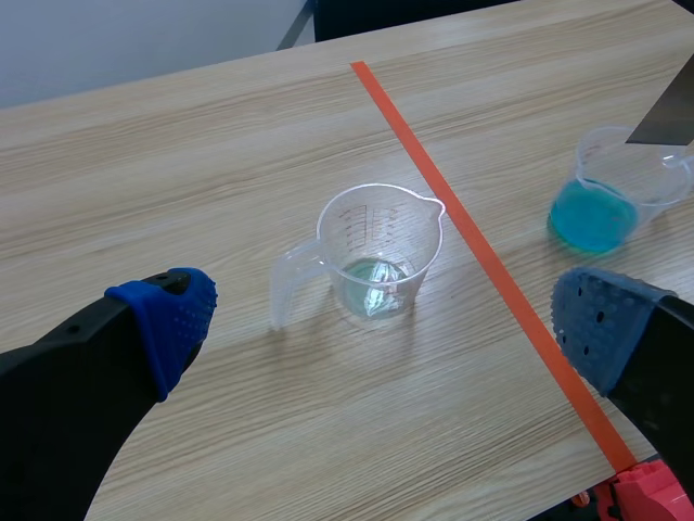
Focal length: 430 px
Question: How far away from the viewer does pixel 172,419 sit (cm)? Return JSON.
Answer: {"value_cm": 32.7}

Question: How far away from the viewer does pixel 354,97 sit (cm)? Return JSON.
Answer: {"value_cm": 52.9}

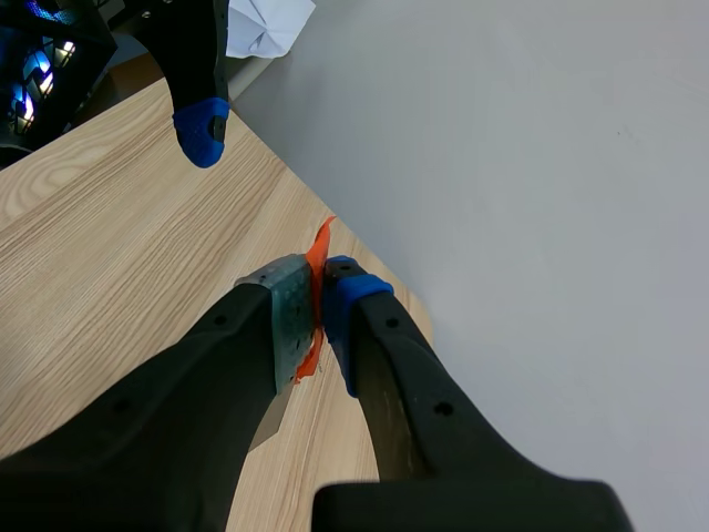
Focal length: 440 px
Question: How far away from the viewer does pixel 126,162 sit (cm)? Return JSON.
Answer: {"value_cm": 45.8}

Question: How far away from the viewer does pixel 576,195 sit (cm)? Return JSON.
Answer: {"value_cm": 66.7}

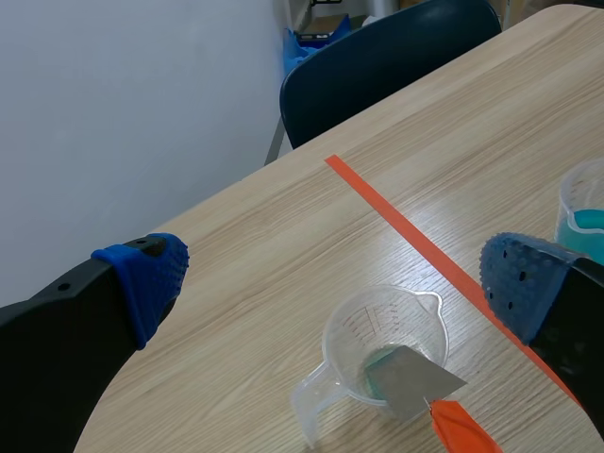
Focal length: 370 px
Question: How far away from the viewer does pixel 363,153 sit (cm)? Return JSON.
Answer: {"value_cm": 55.4}

Question: How far away from the viewer does pixel 348,51 sit (cm)? Return JSON.
Answer: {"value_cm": 62.1}

